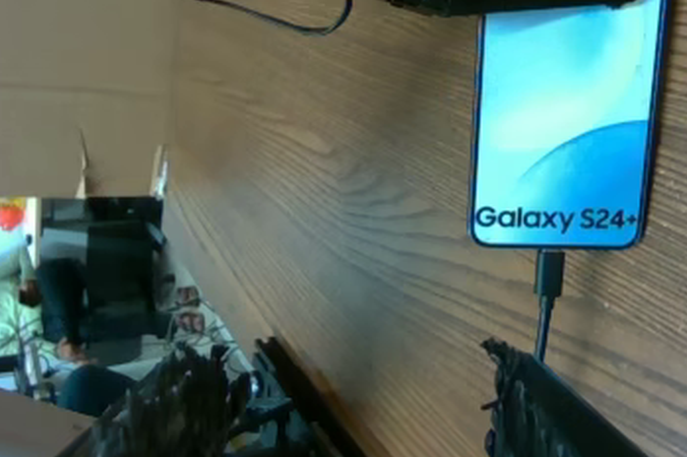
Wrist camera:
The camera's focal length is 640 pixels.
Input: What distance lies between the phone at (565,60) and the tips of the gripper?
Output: 20.1 centimeters.
